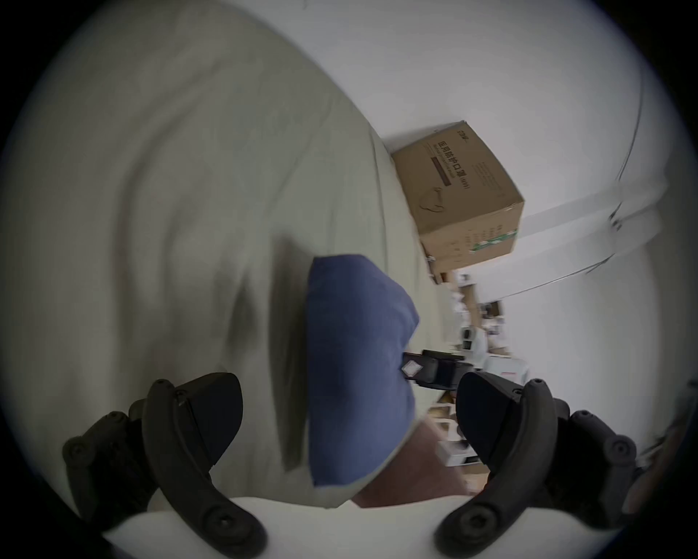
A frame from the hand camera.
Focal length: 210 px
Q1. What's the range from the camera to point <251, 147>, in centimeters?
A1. approx. 14.4 centimeters

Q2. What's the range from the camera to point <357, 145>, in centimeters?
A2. approx. 43.9 centimeters

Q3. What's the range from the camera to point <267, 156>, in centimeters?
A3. approx. 16.0 centimeters

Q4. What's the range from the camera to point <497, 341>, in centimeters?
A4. approx. 226.6 centimeters

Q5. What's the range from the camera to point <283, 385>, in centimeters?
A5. approx. 12.0 centimeters

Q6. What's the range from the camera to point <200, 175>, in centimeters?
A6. approx. 9.9 centimeters

